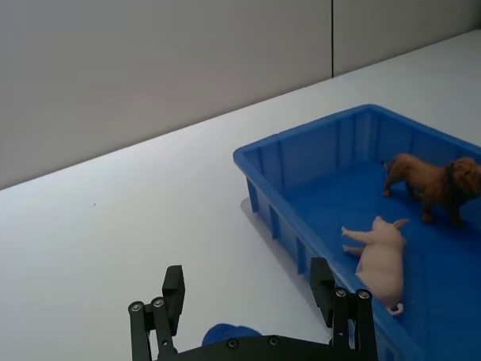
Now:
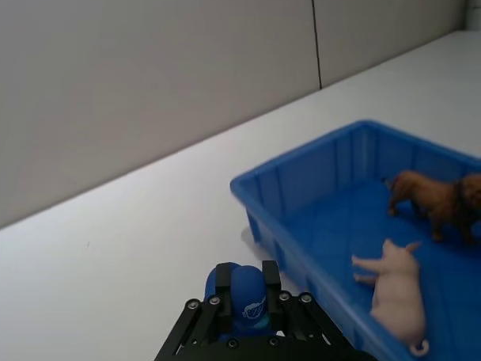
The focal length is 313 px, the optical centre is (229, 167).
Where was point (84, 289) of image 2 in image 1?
[89, 241]
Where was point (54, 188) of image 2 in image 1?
[66, 151]
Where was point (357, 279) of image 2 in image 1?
[345, 249]
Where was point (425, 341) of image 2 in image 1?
[400, 304]
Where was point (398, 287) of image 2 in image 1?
[381, 255]
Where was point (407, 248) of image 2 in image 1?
[394, 224]
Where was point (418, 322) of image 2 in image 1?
[396, 288]
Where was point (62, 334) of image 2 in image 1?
[67, 278]
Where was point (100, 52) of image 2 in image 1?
[118, 22]
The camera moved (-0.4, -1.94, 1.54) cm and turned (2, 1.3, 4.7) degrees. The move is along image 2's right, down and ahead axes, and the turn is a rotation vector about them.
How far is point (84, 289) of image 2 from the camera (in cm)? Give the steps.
Same point in image 1: (89, 241)
Lens distortion: small
Corrected for the turn = (89, 241) rotated by (-2, -1.3, -4.7) degrees = (86, 265)
Disparity in y = 265 − 289 = -24 px
Pixels from centre = 265 − 167 = 98 px
Depth = (focal length × move down − pixels from centre × move ahead) / disparity = (313 × (-1.94) − 98 × 1.54) / (-24) = (-607.22 − 150.92) / (-24) = -758.14 / (-24) = 31.6 cm
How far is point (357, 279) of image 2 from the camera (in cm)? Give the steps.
Same point in image 1: (345, 249)
Lens distortion: small
Corrected for the turn = (345, 249) rotated by (-2, -1.3, -4.7) degrees = (345, 250)
Disparity in y = 250 − 279 = -29 px
Pixels from centre = 250 − 167 = 83 px
Depth = (focal length × move down − pixels from centre × move ahead) / disparity = (313 × (-1.94) − 83 × 1.54) / (-29) = (-607.22 − 127.82) / (-29) = -735.04 / (-29) = 25.3 cm
